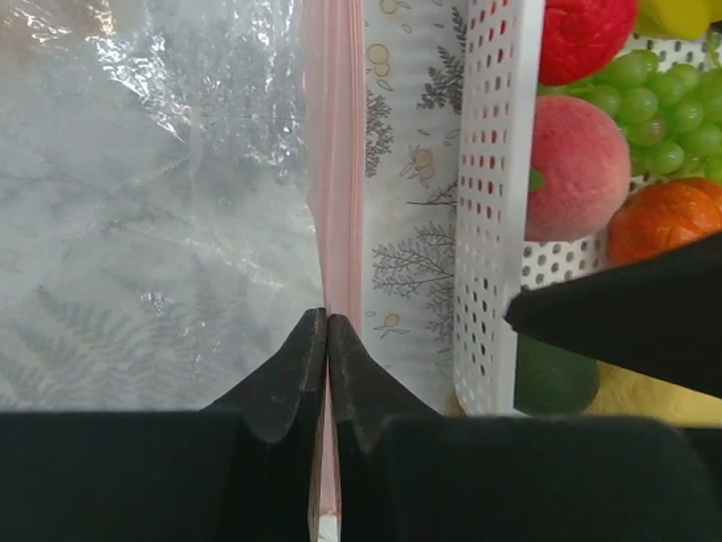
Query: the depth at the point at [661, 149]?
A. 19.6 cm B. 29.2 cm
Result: B.
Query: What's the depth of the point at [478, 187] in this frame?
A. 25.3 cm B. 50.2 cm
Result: A.
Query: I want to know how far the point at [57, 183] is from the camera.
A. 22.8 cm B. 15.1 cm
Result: A.
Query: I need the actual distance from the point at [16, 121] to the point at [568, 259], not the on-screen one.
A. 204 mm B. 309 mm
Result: B.
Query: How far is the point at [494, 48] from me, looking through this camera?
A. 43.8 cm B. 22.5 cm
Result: B.
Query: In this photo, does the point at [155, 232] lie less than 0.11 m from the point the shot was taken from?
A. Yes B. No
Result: B.
